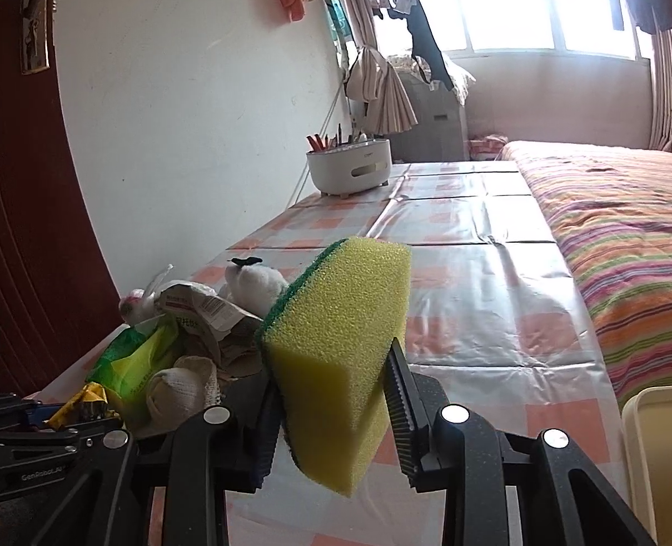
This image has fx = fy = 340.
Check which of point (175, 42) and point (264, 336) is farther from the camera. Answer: point (175, 42)
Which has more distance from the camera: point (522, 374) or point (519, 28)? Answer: point (519, 28)
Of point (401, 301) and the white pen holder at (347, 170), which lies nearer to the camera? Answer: point (401, 301)
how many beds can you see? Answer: There is one bed in view.
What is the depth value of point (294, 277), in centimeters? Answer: 46.1
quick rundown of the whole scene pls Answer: A black gripper is holding a yellow and green sponge over a table with a shiny checked cover. A pile of small items and wrappers sits on the left, and a white container with pens or similar sticks is further back by the wall. A bed with a striped cover is on the right, with bright windows behind.
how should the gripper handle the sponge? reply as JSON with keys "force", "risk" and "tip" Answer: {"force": "light", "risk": "soft foam squashes and can twist or slip between the jaws", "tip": "close just until it stops slipping, then move slowly and open fully to release"}
